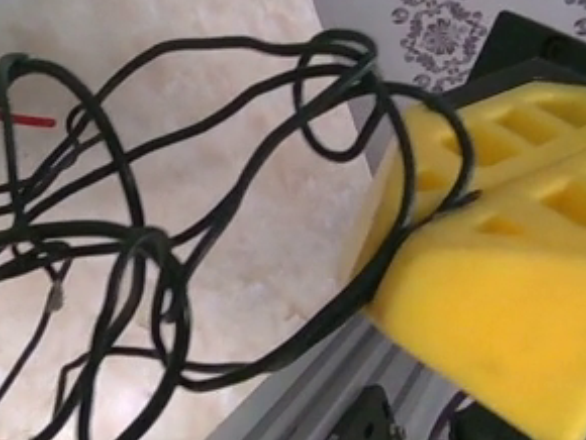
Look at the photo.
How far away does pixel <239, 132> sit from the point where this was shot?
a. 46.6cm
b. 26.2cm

a. 46.6cm

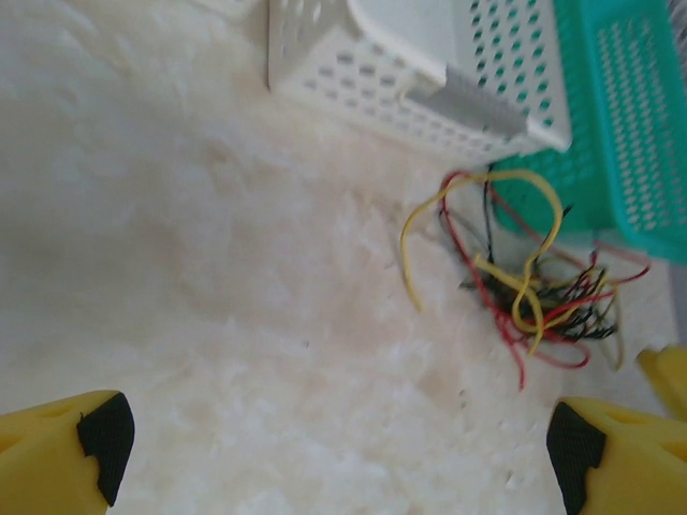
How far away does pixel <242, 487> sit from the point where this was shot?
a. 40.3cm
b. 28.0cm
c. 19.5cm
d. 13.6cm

c. 19.5cm

